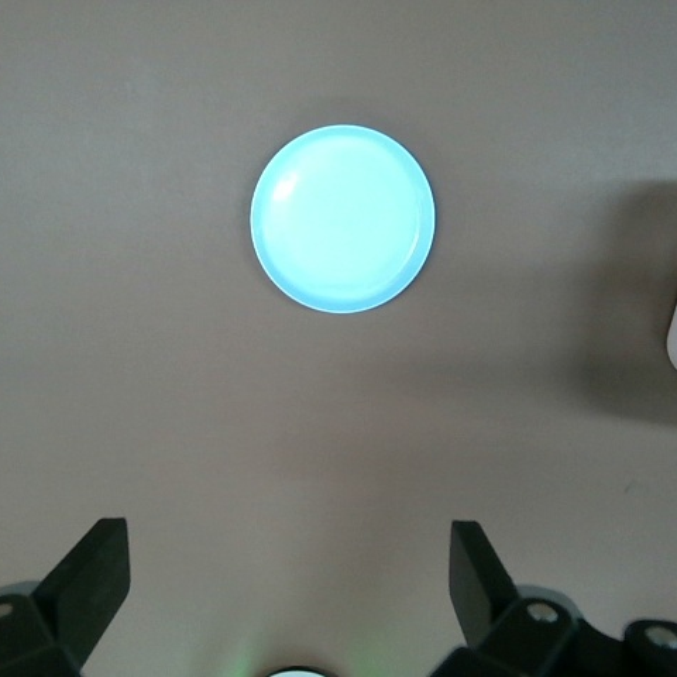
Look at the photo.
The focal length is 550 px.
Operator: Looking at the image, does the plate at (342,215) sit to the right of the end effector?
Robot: yes
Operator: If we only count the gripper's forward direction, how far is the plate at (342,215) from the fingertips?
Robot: 408 mm
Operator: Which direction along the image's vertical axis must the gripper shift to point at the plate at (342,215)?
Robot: up
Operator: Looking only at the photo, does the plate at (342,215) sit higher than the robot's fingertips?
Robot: yes
